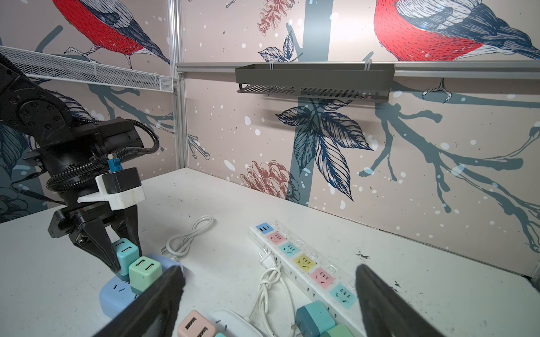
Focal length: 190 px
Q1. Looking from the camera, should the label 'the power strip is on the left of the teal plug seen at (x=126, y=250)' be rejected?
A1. yes

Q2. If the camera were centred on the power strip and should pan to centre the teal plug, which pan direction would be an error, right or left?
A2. right

